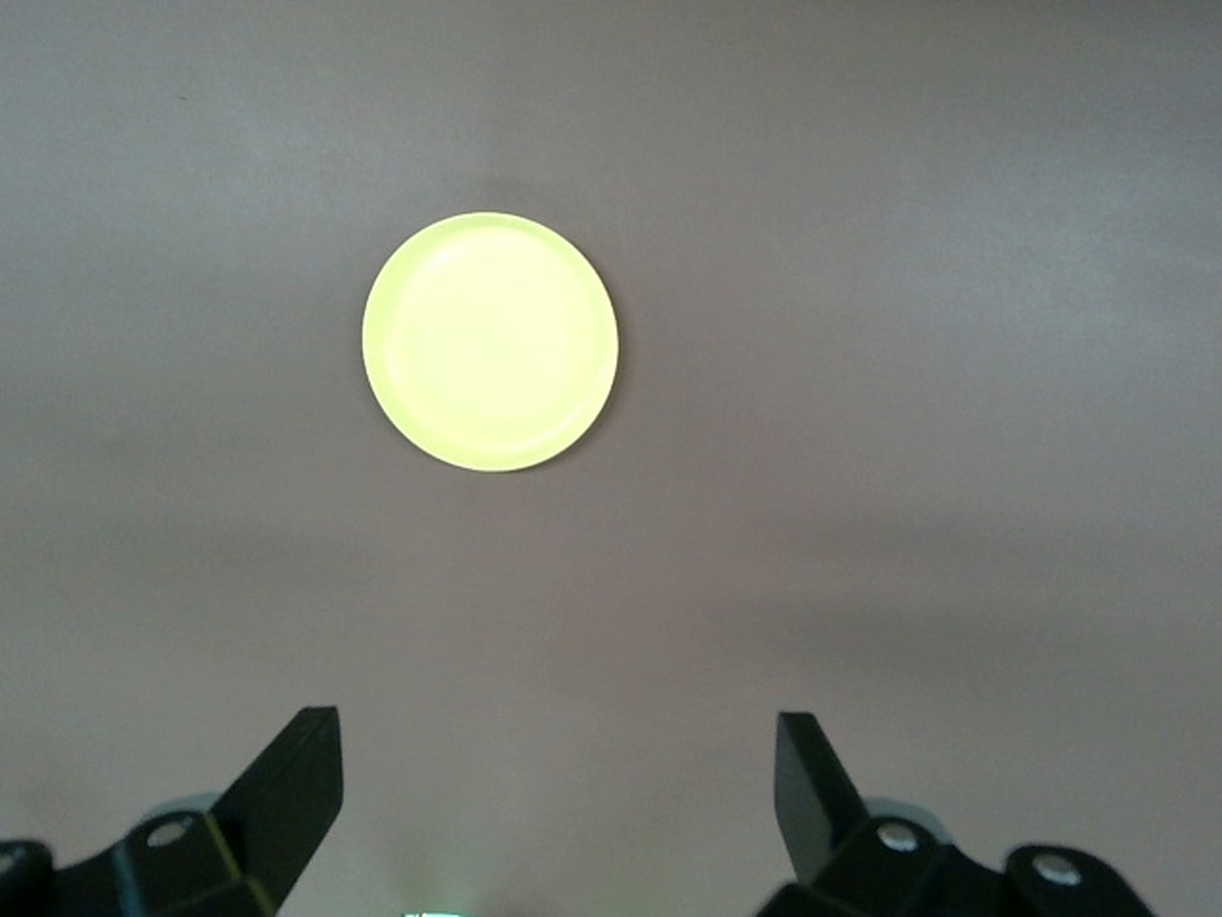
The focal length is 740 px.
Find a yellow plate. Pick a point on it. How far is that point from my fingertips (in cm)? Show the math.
Where the fingertips would meet: pixel (567, 730), depth: about 16.4 cm
Yellow plate: pixel (489, 339), depth: about 54.3 cm
Ahead = object depth - fingertip depth = 54.3 - 16.4 = 37.9 cm
Right of the fingertips: about -8.2 cm
Down from the fingertips: about -15.0 cm
Total distance = sqrt(ahead^2 + right^2 + down^2) = sqrt(37.9^2 + (-8.2)^2 + (-15.0)^2) = 41.6 cm
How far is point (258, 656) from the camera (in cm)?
60.0
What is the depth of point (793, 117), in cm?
51.0
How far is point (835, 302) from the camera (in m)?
0.535
